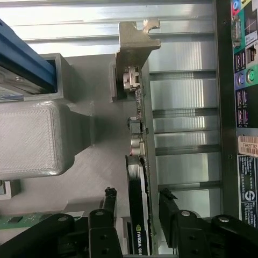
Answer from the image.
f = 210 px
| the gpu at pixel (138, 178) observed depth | 14 centimetres |
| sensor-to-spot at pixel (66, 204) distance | 22 centimetres |
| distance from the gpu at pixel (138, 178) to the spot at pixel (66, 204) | 11 centimetres |
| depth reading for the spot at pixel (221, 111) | 21 centimetres |
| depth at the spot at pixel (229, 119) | 21 centimetres |
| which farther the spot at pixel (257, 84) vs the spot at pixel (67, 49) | The spot at pixel (67, 49) |
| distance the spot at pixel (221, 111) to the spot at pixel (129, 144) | 10 centimetres |
